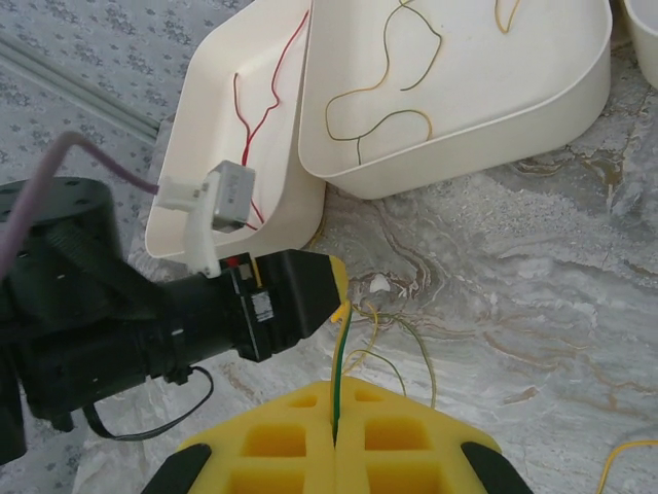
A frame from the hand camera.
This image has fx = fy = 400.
Comparing point (287,73) with point (57,330), the nearer to the camera is point (57,330).
The distance from the camera to point (51,135) exceeds that to point (556,304) by 43.7 centimeters.
In this image, point (133,237) is behind point (64,244) by roughly 59.9 centimeters.
